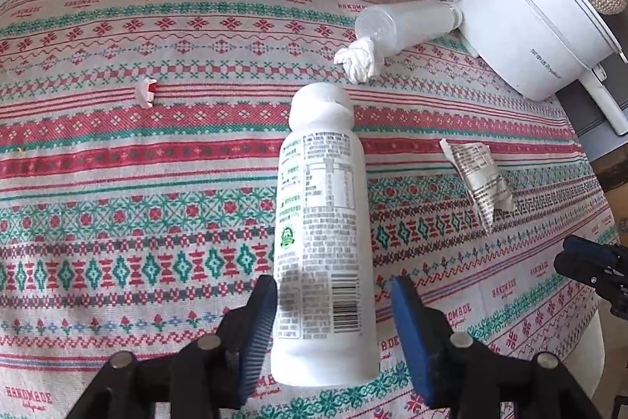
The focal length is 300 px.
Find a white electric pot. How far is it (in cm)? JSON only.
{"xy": [529, 22], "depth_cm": 24.5}
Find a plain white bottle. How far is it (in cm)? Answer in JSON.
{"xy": [326, 321], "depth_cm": 10.8}
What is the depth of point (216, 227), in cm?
15.9
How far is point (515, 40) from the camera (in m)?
0.274
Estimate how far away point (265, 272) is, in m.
0.162
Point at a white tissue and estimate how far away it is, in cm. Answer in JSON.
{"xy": [359, 60], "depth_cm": 21.7}
